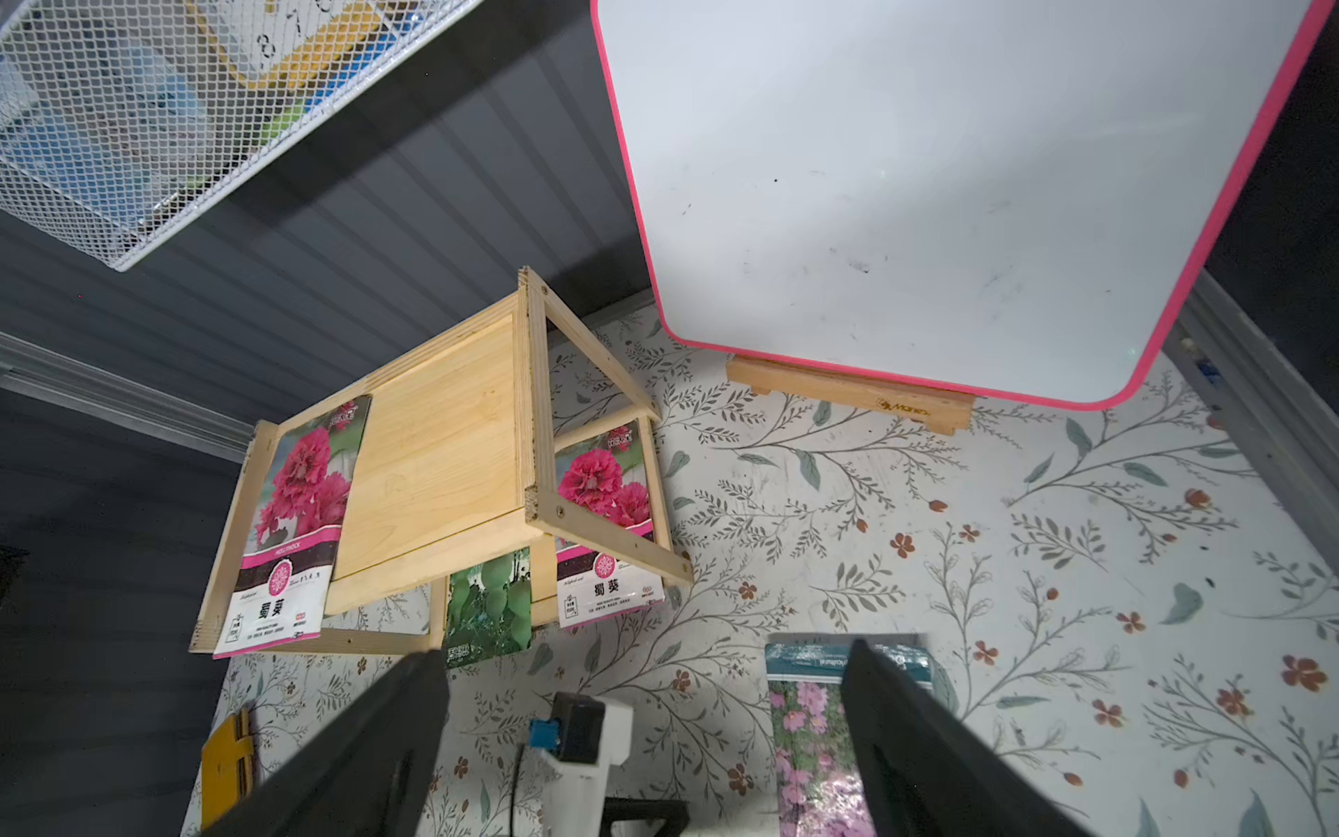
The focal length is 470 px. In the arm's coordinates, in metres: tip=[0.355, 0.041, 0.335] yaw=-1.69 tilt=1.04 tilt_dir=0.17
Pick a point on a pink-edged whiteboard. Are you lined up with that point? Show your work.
Pink-edged whiteboard: at (936, 190)
Going straight down, the gripper lands at: (839, 692)
Error right in the picture ≈ 0.121 m
Error up in the picture ≈ 0.251 m
Picture right, in the arm's axes = (cos(yaw), sin(yaw)) = (cos(-1.69), sin(-1.69)) = (-0.119, -0.993)
Picture up, in the arm's axes = (-sin(yaw), cos(yaw)) = (0.993, -0.119)
Move = error right × picture right + error up × picture up = 0.121 × (-0.119, -0.993) + 0.251 × (0.993, -0.119) = (0.235, -0.150) m
Goal = tip + move = (0.355, 0.041) + (0.235, -0.150) = (0.590, -0.109) m
Length of the move = √(0.235² + (-0.150)²) = 0.279 m
Lined up (within 0.02 m)? 0.279 ≥ 0.02, so no
